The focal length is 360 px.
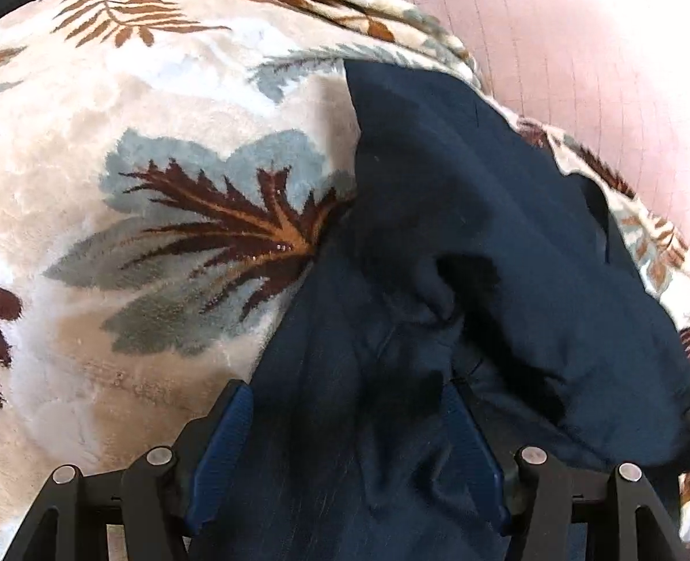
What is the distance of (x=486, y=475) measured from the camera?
68mm

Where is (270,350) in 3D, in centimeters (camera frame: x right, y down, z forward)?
(-2.5, 2.3, 11.5)

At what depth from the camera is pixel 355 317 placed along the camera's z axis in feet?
0.403

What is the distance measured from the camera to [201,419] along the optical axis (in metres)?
0.081

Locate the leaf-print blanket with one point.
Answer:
(75,175)

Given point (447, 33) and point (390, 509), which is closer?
point (390, 509)

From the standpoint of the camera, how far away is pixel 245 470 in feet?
0.318

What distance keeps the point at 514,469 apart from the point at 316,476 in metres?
0.060

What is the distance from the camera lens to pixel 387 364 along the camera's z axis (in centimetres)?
11.7

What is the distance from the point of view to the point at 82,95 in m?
0.102

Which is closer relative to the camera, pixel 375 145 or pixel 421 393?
pixel 421 393

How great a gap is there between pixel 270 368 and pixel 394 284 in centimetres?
5.2

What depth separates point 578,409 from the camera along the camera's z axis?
118 mm

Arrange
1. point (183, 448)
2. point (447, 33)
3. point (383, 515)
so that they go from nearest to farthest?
1. point (183, 448)
2. point (383, 515)
3. point (447, 33)

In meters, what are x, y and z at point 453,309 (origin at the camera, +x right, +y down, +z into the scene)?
(0.039, 0.010, 0.123)

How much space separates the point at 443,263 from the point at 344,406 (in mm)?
59

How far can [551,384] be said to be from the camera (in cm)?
11.8
